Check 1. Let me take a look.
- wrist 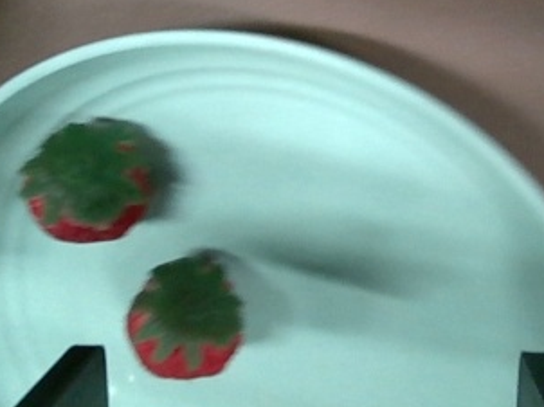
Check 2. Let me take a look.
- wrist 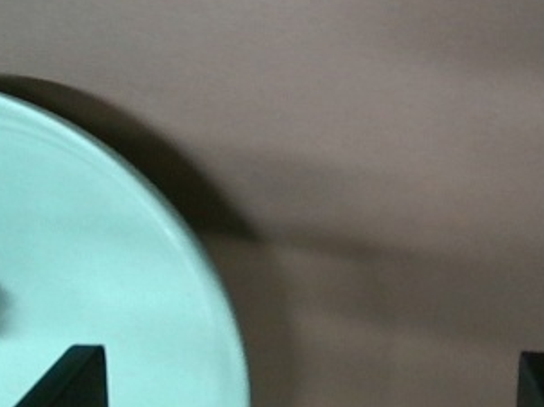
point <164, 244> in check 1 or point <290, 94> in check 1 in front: Point <290, 94> in check 1
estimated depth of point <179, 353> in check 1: 190 mm
